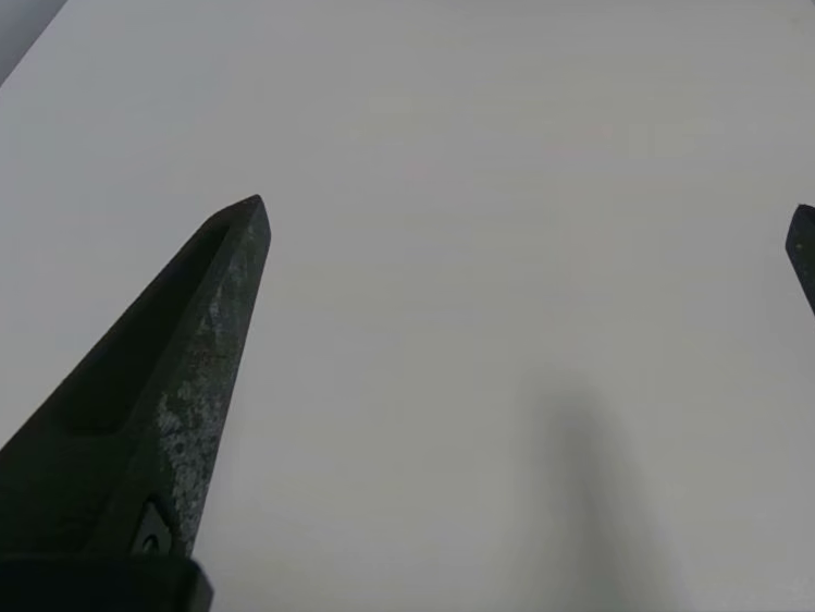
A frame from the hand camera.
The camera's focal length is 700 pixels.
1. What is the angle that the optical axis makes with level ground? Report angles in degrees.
49
